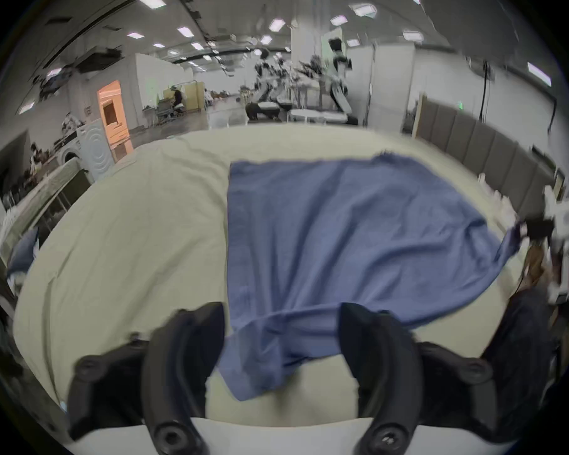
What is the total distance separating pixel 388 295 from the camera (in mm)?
184

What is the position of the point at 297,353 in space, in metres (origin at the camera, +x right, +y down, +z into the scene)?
(0.013, 0.124, 0.147)

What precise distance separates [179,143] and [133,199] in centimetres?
47.3

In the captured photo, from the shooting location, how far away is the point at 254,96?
10.140 feet

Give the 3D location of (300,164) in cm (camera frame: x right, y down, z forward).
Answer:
(4.2, -15.9, 43.1)

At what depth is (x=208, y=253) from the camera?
230 millimetres

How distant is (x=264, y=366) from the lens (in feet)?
0.434

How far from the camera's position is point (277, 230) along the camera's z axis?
26.0cm

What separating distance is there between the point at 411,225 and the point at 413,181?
228 mm

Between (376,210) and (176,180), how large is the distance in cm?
45.8

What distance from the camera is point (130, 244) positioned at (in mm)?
231

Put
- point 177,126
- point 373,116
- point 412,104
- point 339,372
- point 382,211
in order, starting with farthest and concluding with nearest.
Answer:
point 177,126, point 373,116, point 412,104, point 382,211, point 339,372

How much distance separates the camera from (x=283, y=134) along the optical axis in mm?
686

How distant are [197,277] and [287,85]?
17.080ft

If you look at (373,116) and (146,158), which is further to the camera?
(373,116)

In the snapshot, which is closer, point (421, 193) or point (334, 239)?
point (334, 239)

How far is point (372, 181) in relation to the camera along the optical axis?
1.270 feet

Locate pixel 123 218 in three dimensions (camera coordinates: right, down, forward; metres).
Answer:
(-0.346, -0.018, 0.279)

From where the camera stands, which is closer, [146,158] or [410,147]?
[146,158]

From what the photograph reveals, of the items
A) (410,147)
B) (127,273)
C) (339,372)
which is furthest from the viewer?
(410,147)

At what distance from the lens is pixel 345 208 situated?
0.292m

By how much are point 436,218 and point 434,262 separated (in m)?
0.139

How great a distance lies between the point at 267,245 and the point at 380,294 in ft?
0.517
